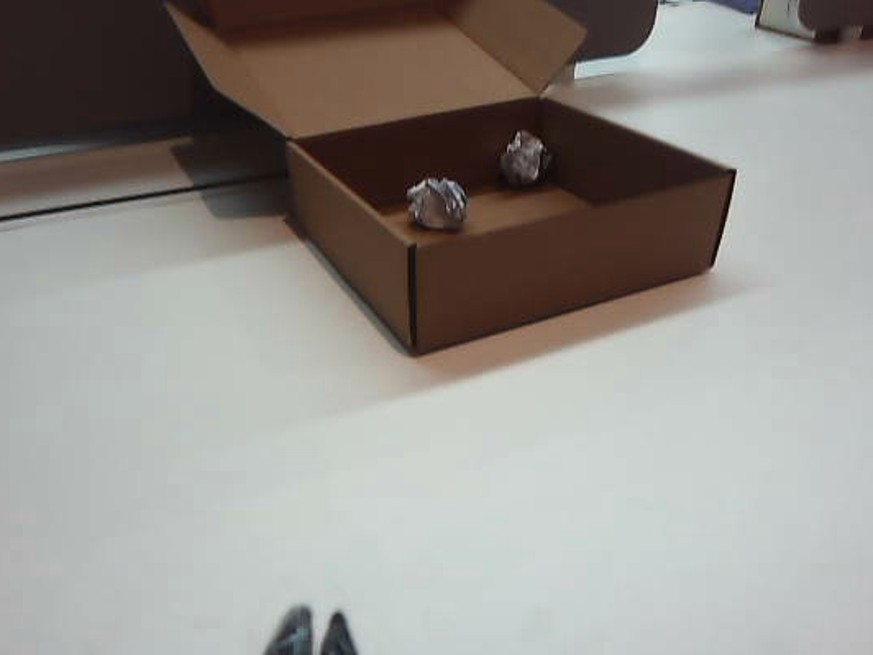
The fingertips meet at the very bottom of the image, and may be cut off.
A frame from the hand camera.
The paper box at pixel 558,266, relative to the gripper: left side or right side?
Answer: Right
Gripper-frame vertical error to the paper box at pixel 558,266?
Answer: Down: 3.1 in
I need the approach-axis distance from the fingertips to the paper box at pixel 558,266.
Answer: Approx. 12.0 in
